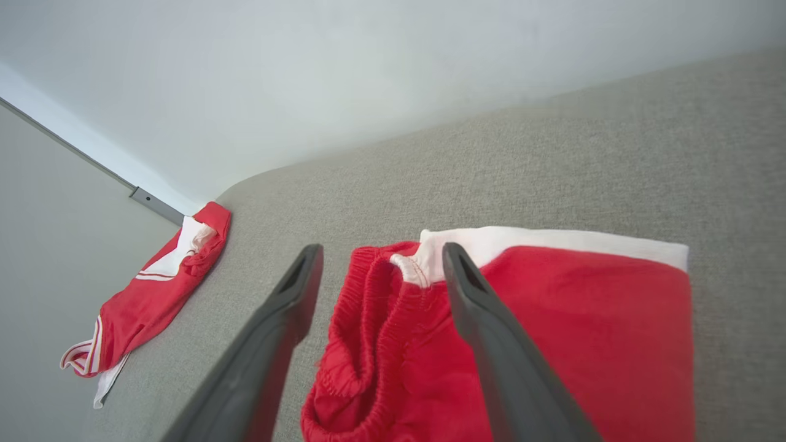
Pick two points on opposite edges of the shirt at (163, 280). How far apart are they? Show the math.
Actual size: about 29.0 cm
Endpoints: (84, 377), (224, 207)
Apparent size = sqrt((224 - 84)^2 + (377 - 207)^2) = 220 px
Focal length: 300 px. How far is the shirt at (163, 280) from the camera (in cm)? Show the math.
Depth = focal length * actual size / apparent size = 300 * 29.0 / 220 = 39.5 cm
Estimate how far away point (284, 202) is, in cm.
37.4
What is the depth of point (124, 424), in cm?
31.8
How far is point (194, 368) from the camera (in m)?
0.285
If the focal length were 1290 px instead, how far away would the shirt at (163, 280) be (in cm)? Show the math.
Depth = focal length * actual size / apparent size = 1290 * 29.0 / 220 = 170.0 cm
